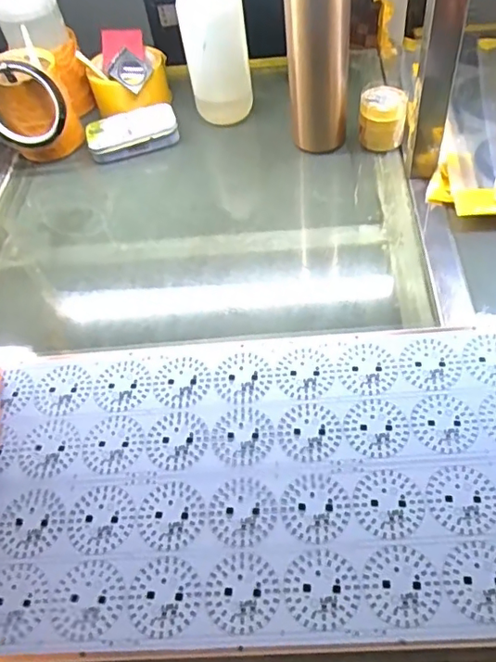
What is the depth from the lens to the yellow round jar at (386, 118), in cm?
63.1
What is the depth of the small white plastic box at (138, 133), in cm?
67.3
